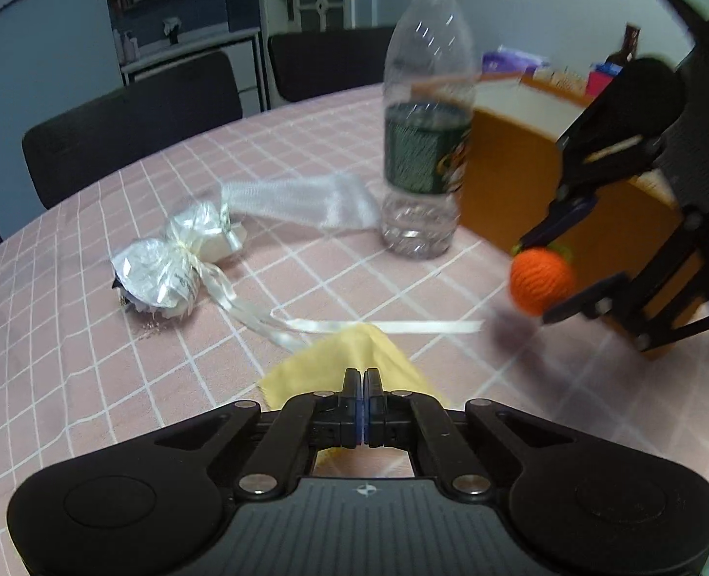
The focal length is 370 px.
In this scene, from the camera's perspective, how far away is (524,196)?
0.248 meters

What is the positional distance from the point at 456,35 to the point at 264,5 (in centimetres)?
187.6

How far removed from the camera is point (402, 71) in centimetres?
19.4

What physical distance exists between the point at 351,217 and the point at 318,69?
1.777 feet

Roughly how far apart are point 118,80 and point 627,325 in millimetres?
1918

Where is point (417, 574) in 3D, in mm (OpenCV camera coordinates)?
(8, 37, 36)

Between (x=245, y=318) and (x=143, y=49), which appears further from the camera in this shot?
(x=143, y=49)

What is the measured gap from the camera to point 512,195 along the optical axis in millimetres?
256

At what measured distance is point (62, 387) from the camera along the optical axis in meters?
0.213

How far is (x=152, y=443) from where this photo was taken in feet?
0.211

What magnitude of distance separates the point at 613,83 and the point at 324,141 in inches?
15.34

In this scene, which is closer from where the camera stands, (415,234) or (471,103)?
(471,103)

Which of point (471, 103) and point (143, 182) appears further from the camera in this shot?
point (143, 182)

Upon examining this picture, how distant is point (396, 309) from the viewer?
0.259 metres

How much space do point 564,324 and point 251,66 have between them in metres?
2.035

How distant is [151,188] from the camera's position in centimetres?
41.0

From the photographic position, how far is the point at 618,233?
195mm

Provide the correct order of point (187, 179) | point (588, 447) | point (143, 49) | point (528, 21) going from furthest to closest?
point (143, 49) → point (528, 21) → point (187, 179) → point (588, 447)

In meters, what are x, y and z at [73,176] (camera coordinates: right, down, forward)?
(-0.465, -0.183, 0.449)

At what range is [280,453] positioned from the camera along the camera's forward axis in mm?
66

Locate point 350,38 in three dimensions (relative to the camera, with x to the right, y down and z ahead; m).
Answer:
(-0.013, -0.551, 0.672)

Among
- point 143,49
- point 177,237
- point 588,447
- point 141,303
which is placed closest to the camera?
point 588,447

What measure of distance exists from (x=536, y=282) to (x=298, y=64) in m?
0.693
